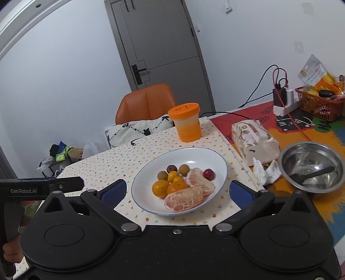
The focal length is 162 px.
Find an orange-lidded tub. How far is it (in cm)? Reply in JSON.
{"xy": [187, 121], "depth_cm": 47.9}
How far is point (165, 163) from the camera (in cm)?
39.9
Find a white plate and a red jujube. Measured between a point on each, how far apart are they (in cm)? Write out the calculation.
White plate: at (215, 157), depth ≈ 34.4 cm
Red jujube: at (208, 174), depth ≈ 31.7 cm
Gap across the image ≈ 3.8 cm
Depth gap = 34.4 - 31.7 = 2.7 cm
Straight-line distance = √(gap across the image² + depth gap²) = √(3.8² + 2.7²) = 4.7 cm
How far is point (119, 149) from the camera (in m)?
0.623
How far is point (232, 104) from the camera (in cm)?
139.3
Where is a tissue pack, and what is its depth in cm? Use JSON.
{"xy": [254, 140], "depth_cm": 31.4}
